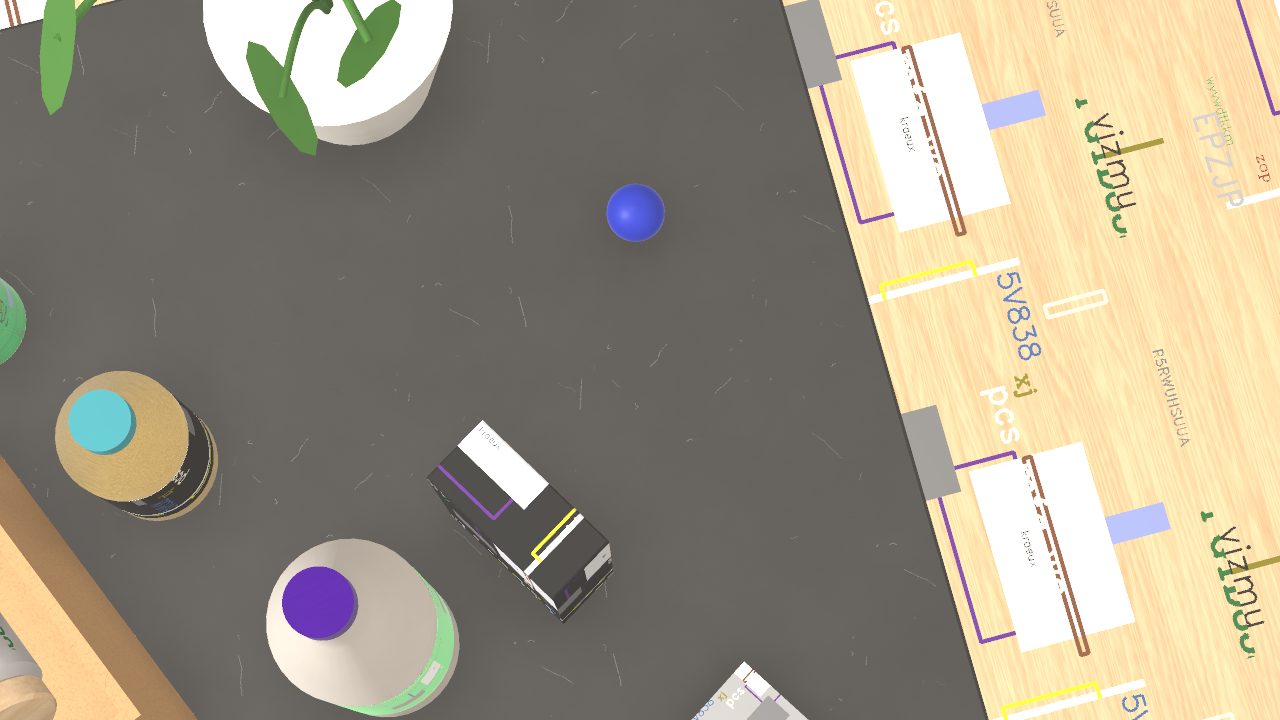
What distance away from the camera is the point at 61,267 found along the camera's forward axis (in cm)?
142.9

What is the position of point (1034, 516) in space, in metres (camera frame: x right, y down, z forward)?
(0.346, 0.137, 2.309)

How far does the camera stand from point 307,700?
1390mm

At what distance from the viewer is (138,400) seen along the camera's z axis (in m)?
1.287

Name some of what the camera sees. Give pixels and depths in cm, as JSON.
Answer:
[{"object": "box", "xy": [523, 521], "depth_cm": 123.4}]

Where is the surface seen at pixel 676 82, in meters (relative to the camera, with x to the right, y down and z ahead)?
(0.020, -0.152, 1.445)

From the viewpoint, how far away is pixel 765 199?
143.4 centimetres

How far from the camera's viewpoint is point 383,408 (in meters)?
1.416

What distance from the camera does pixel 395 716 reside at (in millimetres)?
1385

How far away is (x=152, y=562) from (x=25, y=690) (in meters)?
0.143

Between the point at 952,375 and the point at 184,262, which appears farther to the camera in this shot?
the point at 952,375

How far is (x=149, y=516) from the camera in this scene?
4.540 ft

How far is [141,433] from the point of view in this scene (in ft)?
4.199

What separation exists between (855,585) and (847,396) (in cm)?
10.2

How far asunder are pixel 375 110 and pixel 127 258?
0.192 m

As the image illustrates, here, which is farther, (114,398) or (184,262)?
(184,262)

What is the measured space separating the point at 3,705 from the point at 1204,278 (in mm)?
1369

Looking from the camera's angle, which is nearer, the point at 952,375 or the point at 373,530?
the point at 373,530
